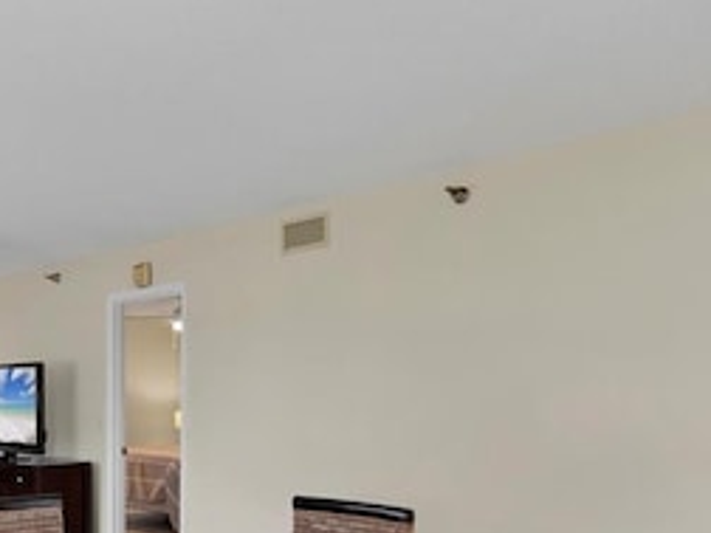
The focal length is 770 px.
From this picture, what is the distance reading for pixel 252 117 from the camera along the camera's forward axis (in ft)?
9.76

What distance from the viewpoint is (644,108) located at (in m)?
3.09

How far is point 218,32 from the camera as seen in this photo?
2.30 meters

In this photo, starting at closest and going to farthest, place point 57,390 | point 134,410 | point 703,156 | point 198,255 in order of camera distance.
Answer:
1. point 703,156
2. point 198,255
3. point 57,390
4. point 134,410

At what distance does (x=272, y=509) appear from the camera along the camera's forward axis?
4.15 m

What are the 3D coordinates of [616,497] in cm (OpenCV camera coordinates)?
(99, 92, 310)

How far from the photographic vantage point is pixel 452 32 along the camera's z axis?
2.41 m

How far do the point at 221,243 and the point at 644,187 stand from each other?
7.75 feet

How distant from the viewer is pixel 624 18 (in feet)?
7.85

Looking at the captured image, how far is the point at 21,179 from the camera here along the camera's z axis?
11.8 ft

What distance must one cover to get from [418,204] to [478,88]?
1.07 m

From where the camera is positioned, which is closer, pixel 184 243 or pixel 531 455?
pixel 531 455

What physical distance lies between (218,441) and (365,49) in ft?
8.98

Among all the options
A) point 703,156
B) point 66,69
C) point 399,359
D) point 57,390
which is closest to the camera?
point 66,69

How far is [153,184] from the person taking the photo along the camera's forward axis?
149 inches

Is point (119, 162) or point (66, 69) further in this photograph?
point (119, 162)

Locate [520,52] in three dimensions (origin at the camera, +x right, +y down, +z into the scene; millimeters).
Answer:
(465, -616, 2562)

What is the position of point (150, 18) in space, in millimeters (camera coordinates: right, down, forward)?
(-576, -665, 2191)

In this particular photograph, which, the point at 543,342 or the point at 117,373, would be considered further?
the point at 117,373

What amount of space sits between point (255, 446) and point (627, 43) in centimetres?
276

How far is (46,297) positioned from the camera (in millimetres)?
5873

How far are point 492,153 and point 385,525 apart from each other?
179 cm

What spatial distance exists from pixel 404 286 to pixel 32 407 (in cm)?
340
